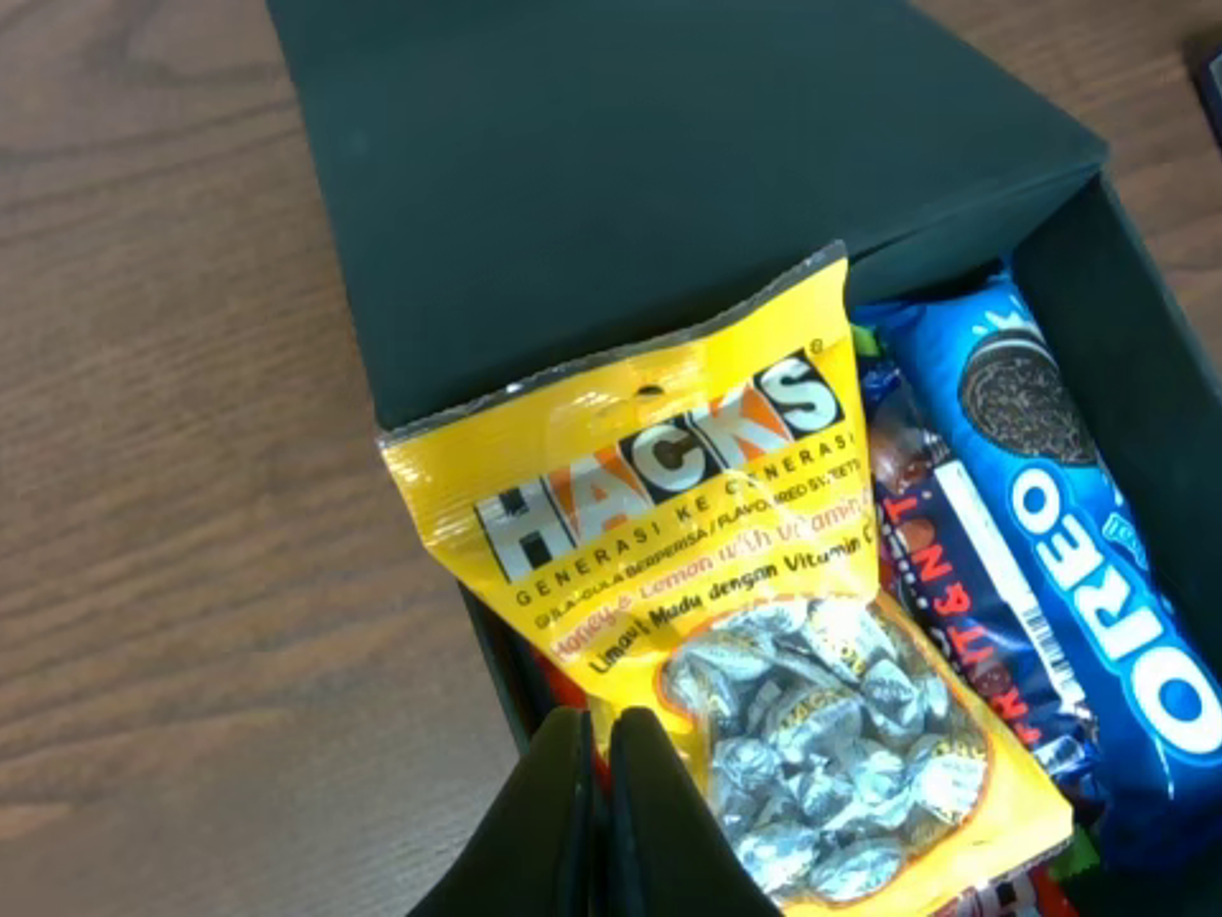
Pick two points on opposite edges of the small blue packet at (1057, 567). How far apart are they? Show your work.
Physical size ≈ 16.7 cm
Edge pixels: (918, 303), (1203, 844)
Size in the image = √((1203 - 918)² + (844 - 303)²) = 611 px
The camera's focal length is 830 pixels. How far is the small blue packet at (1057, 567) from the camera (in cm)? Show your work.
Distance from the camera = focal length · physical size / size in the image = 830 · 16.7 / 611 = 22.7 cm
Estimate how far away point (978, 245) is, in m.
0.239
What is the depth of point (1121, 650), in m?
0.224
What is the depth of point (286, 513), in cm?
27.5
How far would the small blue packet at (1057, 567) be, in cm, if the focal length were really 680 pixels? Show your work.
Distance from the camera = focal length · physical size / size in the image = 680 · 16.7 / 611 = 18.6 cm
